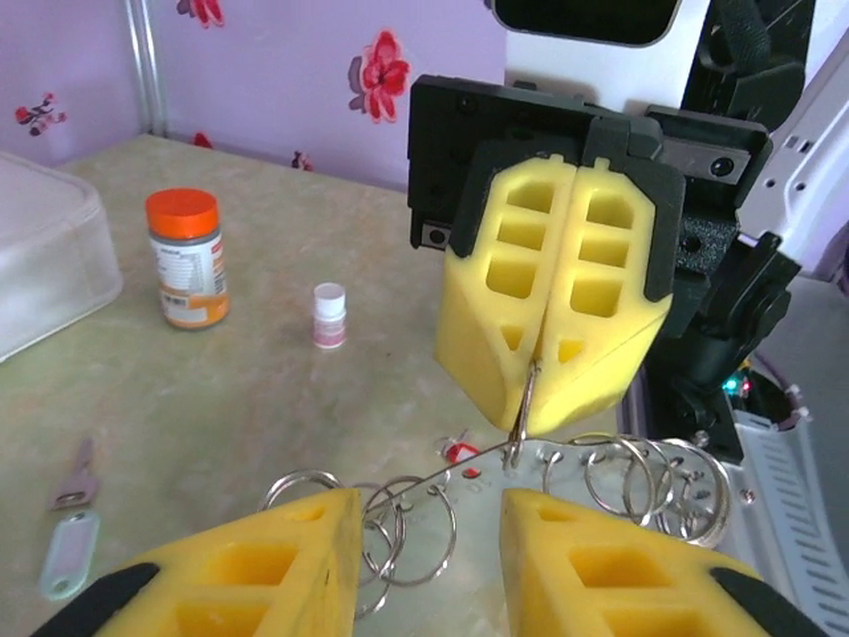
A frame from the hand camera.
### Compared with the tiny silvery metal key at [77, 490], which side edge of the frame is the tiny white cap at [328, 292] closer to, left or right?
right

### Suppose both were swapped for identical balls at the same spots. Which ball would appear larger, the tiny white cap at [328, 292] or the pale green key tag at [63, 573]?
the pale green key tag

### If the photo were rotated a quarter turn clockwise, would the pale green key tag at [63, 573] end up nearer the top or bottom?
top

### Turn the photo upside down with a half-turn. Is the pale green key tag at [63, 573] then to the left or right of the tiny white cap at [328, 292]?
right

